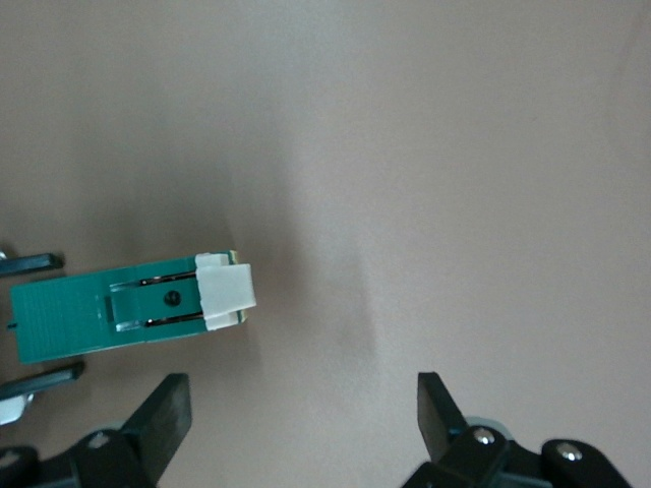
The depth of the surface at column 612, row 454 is 27.1cm.
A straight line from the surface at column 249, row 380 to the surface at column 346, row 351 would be 6.4cm long.
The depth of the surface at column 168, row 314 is 20.2cm.
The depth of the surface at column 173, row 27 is 25.4cm.
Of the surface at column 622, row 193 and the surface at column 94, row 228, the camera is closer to the surface at column 94, row 228.
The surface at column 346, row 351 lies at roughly 25.6cm from the camera.
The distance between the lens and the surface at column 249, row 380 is 24.9cm.
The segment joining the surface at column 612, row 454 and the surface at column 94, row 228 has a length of 37.8cm.
